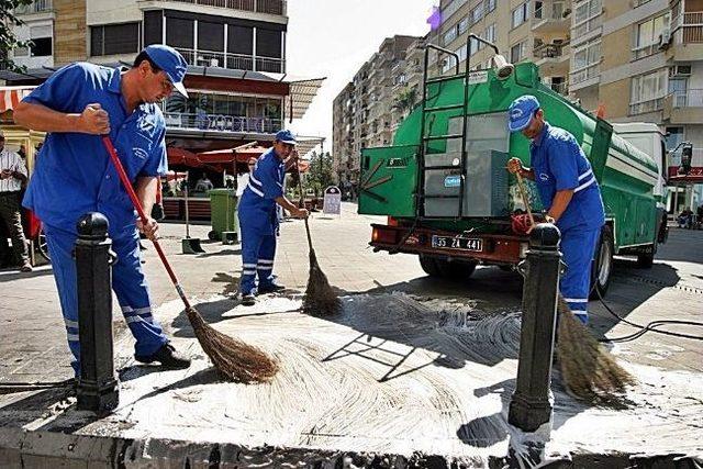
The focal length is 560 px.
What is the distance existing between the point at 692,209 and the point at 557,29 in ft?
52.0

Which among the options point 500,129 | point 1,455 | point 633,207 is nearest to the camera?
point 1,455

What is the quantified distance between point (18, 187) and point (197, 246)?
359cm

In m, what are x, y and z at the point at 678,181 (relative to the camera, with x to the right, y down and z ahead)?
(19.37, -3.13, 33.38)

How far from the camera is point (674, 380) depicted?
12.0ft

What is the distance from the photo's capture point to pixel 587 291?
4109mm

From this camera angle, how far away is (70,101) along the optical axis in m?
3.03

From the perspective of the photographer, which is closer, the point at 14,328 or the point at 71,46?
the point at 14,328

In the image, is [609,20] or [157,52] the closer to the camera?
[157,52]

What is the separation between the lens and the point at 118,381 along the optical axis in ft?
9.75

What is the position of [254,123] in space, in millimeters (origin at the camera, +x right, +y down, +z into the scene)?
(-5617, -6411, 32531)

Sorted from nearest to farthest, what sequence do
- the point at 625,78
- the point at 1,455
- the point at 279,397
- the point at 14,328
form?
1. the point at 1,455
2. the point at 279,397
3. the point at 14,328
4. the point at 625,78

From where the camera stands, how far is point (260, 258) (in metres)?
6.25

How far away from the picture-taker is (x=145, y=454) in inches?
101

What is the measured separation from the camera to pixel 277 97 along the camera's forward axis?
32594 mm

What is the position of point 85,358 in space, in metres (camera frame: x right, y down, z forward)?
(-1.32, 0.62, 2.80)

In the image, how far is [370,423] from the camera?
9.38 ft

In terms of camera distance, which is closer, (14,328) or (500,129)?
(14,328)

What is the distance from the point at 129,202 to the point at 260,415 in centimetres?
143

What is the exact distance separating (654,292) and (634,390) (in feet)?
16.2

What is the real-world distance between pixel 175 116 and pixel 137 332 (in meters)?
29.7

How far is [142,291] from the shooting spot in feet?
11.2

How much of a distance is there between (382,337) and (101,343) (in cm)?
233
